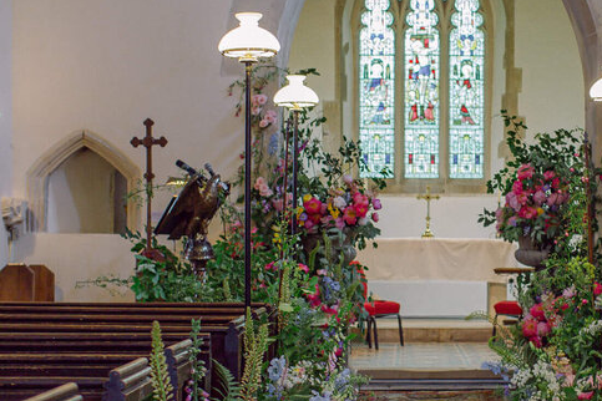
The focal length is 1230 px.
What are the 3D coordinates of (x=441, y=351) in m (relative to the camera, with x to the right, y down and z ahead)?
(1.12, 1.21, 9.70)

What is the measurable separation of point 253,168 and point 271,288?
2745 millimetres

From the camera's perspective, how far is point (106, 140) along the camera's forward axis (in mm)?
9004

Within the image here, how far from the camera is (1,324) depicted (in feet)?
13.7

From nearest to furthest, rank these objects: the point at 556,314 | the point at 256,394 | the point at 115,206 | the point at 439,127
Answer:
the point at 256,394
the point at 556,314
the point at 115,206
the point at 439,127

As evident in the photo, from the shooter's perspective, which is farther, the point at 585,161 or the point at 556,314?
the point at 585,161

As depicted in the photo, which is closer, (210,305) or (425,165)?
(210,305)

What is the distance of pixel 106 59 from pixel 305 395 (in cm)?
569

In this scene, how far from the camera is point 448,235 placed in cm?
1280

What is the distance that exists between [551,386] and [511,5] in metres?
8.76

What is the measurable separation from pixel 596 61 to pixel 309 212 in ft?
8.72

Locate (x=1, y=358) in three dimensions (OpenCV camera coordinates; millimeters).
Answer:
(-689, 367, 2935)

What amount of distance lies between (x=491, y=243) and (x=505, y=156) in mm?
1632

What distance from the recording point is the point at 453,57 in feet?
43.2

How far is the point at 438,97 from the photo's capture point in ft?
43.1

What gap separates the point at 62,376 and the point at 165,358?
0.24 meters

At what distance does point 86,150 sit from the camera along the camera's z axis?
31.4 ft

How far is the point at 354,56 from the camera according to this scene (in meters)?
13.2

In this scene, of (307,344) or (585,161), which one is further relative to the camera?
(585,161)

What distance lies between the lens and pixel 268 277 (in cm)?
613

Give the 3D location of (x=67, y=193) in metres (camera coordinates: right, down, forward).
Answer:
(-1.77, -0.05, 9.64)

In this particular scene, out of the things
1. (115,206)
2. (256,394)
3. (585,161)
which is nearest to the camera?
(256,394)

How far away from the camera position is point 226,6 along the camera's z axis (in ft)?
29.1
